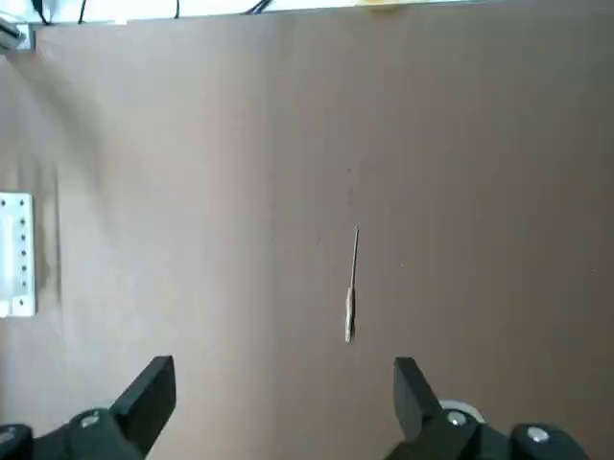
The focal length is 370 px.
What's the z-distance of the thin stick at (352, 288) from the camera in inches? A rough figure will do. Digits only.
25
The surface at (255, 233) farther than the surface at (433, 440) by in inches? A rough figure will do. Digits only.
22
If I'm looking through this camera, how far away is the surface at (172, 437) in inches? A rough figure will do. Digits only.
26
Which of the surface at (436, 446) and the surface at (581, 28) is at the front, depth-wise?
surface at (436, 446)
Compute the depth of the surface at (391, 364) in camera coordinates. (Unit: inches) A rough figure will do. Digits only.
25
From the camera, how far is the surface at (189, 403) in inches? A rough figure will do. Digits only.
26
